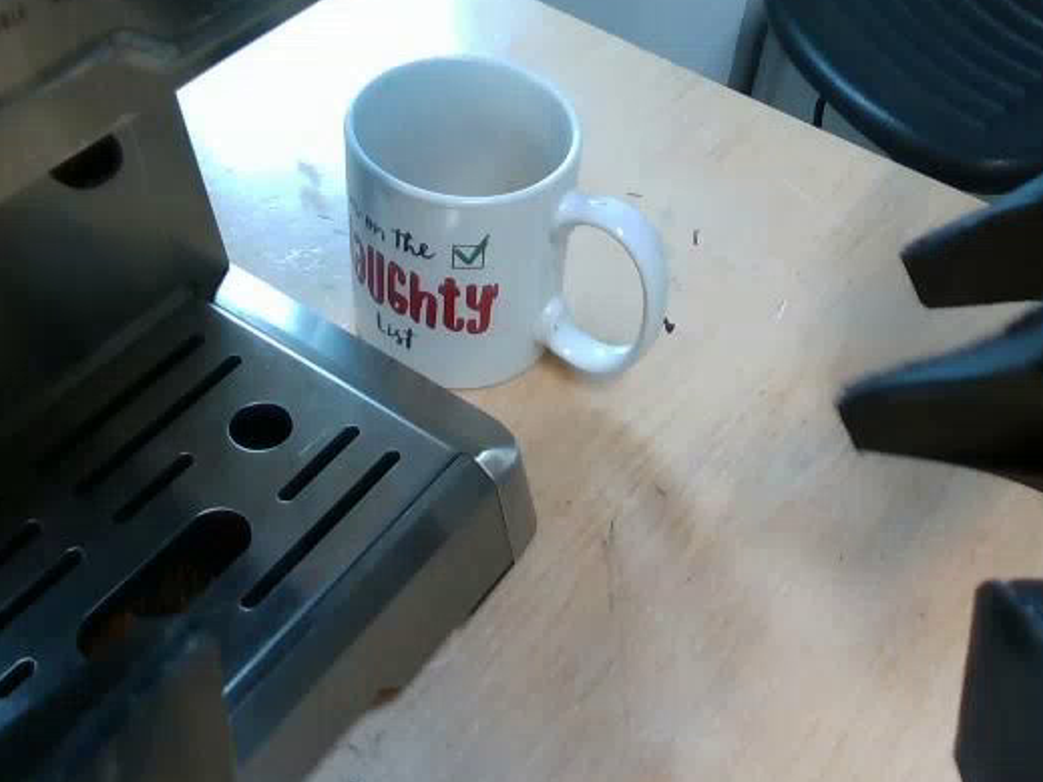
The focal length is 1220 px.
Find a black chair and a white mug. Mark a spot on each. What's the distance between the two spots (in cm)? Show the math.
Black chair: at (965, 27), depth: about 103.5 cm
White mug: at (463, 206), depth: about 38.9 cm
Gap across the image: about 45.6 cm
Depth gap = 103.5 - 38.9 = 64.6 cm
Total distance = sqrt(gap across the image^2 + depth gap^2) = sqrt(45.6^2 + 64.6^2) = 79.1 cm
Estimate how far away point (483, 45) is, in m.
0.609
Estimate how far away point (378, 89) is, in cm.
42.3
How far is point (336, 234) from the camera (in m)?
0.510
